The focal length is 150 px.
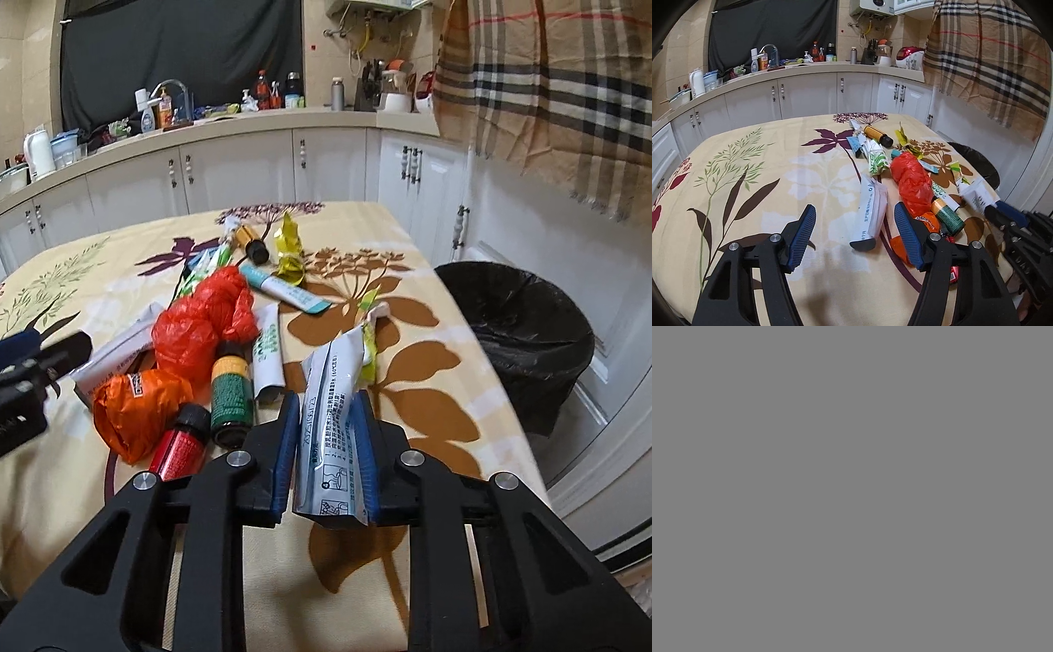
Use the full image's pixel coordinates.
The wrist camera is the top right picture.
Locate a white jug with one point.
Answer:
(697, 83)

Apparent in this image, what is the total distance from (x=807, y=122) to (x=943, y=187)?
36.2cm

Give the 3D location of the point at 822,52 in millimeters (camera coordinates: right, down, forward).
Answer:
(-340, -1227, 1271)

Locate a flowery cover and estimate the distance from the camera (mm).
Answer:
(752, 170), 226 mm

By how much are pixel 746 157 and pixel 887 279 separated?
31.7cm

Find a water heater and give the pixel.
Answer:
(875, 6)

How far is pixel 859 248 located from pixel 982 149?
2.114 feet

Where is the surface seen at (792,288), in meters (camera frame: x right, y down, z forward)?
(-0.056, 0.108, 0.099)

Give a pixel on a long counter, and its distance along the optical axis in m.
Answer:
(812, 68), 0.866 m

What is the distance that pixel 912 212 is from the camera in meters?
0.15

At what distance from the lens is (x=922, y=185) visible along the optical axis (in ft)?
0.52

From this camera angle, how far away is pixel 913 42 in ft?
3.50

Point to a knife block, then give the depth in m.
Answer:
(870, 53), 1.200 m

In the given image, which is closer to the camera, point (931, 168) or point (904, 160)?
point (904, 160)

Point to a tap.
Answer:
(773,45)

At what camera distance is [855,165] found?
0.25 meters

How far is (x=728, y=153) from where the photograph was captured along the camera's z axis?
0.876 ft

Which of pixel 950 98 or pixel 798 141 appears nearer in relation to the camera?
pixel 798 141

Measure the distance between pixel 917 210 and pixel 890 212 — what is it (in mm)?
39

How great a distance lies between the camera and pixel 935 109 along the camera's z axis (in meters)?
0.68

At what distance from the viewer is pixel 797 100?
984 millimetres

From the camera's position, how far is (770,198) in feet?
0.60

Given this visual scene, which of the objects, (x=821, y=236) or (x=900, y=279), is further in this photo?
(x=821, y=236)
